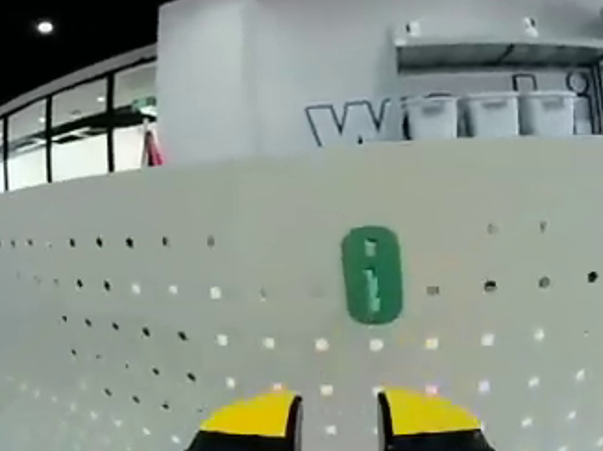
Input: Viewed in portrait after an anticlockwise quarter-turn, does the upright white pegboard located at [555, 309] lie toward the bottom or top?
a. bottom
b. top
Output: b. top
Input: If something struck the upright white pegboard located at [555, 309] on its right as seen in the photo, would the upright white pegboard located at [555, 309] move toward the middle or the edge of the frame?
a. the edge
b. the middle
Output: b. the middle
